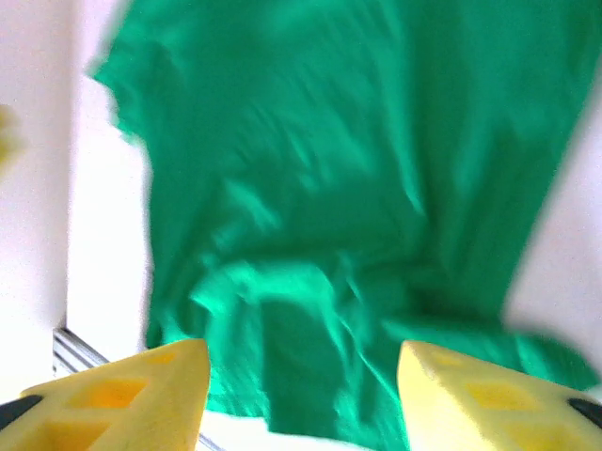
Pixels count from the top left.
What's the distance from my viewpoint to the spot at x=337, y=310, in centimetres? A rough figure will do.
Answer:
27 centimetres
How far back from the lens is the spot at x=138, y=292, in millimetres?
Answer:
491 millimetres
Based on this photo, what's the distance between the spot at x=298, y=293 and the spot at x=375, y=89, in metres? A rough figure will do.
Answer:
0.17 metres
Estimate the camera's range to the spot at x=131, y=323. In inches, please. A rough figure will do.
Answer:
20 inches
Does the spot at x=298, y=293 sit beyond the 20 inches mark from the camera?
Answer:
no
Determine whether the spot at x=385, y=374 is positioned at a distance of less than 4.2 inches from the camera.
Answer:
no
